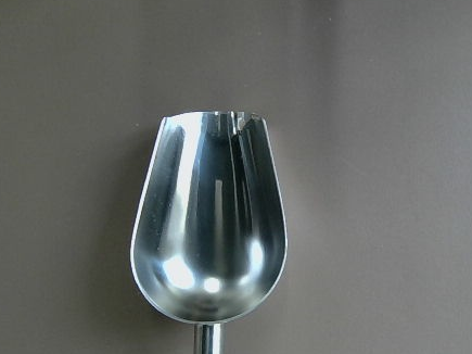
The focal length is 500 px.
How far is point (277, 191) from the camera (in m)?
0.327
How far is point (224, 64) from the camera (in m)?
0.356
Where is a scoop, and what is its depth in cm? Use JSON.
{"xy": [207, 249], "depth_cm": 32.6}
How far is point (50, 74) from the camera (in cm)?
35.9
